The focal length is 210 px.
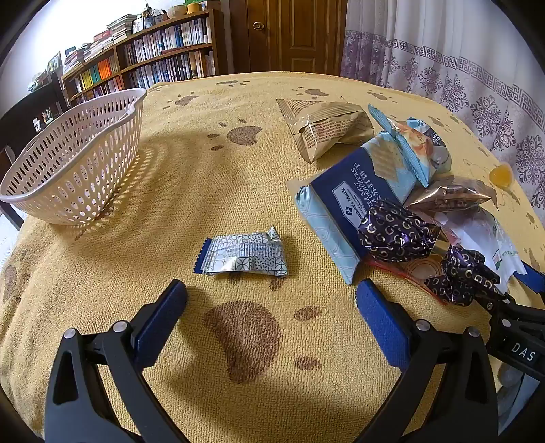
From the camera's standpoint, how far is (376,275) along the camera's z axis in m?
0.11

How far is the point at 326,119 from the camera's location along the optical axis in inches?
6.34

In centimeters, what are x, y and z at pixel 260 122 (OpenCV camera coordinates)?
(-1.2, -11.8, 22.6)

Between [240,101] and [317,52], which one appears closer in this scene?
[240,101]

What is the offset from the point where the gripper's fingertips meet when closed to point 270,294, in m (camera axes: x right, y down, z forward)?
(0.000, 0.004, -0.021)

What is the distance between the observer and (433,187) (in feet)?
0.38

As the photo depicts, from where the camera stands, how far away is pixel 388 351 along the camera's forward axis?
0.209ft

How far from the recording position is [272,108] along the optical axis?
25.3cm

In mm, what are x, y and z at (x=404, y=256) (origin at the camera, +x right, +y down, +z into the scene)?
(62, 15, 83)

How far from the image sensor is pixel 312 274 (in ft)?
0.38

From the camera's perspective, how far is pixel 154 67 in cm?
104.3

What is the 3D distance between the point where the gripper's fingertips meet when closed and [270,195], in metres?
0.06

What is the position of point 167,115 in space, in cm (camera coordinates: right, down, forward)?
(-15.1, -15.6, 25.0)

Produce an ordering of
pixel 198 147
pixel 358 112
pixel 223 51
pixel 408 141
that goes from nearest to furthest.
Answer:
pixel 408 141 → pixel 358 112 → pixel 198 147 → pixel 223 51

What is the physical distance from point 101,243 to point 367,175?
7.76 inches

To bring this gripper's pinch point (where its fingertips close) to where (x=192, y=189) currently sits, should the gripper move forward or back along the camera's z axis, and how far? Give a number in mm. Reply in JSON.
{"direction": "forward", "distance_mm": 27}

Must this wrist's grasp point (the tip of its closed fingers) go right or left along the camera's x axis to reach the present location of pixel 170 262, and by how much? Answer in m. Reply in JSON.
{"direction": "left", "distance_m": 0.062}

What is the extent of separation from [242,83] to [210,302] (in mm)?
381

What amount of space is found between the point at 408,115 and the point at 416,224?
1.070 ft

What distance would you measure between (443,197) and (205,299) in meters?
0.17

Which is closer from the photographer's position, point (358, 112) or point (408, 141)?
point (408, 141)

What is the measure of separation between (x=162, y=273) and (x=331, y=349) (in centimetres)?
10.6

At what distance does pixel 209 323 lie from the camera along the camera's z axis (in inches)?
3.86

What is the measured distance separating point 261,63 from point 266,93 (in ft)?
4.35

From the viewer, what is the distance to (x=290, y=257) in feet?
0.40

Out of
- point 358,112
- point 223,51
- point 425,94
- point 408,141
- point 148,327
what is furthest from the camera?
point 223,51

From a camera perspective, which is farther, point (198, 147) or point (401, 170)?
point (198, 147)
